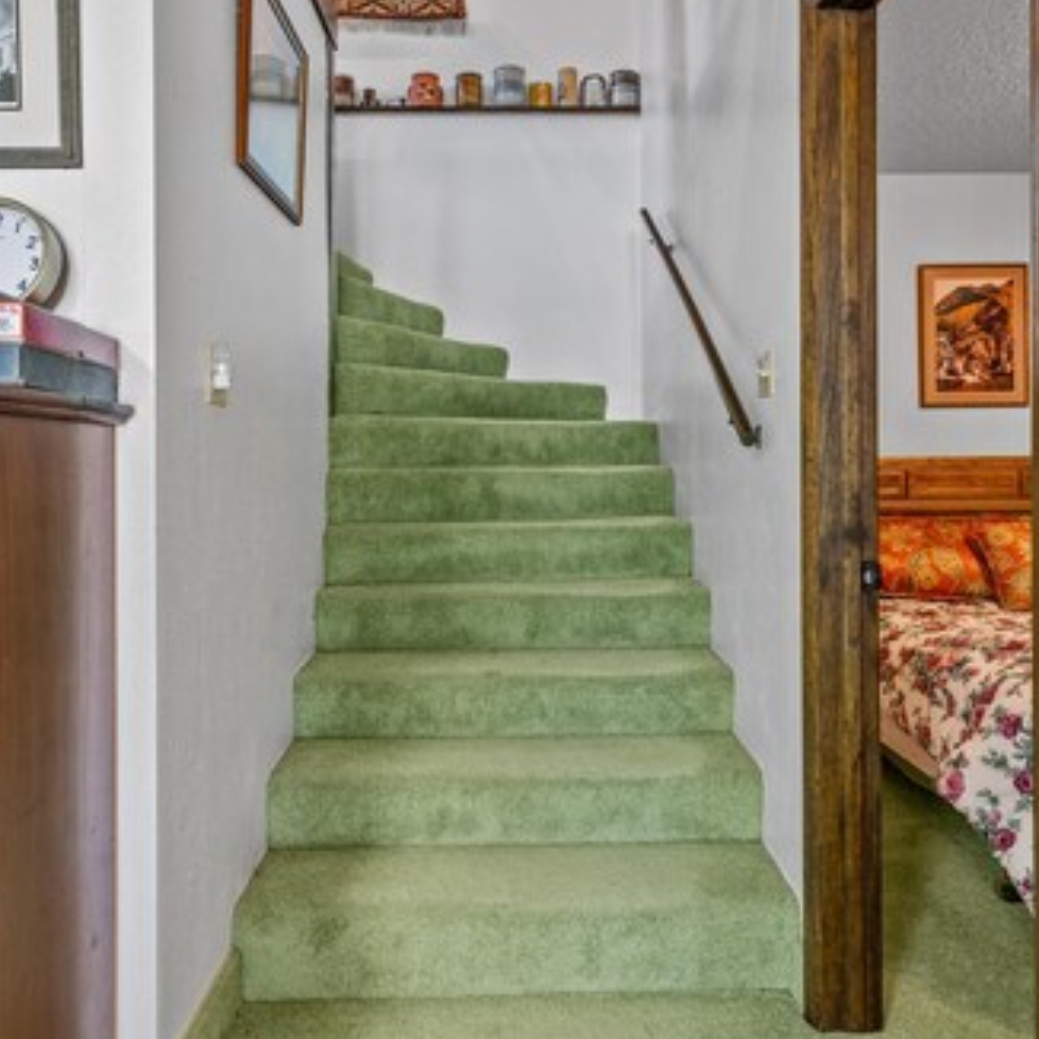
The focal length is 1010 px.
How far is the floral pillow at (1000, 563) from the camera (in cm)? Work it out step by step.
Edges: (1005, 517), (1004, 608)
Actual size ≈ 36.6 cm
Apparent size = √((1005 − 1004)² + (608 − 517)²) = 91 px
Depth = focal length × actual size / apparent size = 1010 × 36.6 / 91 = 406.2 cm
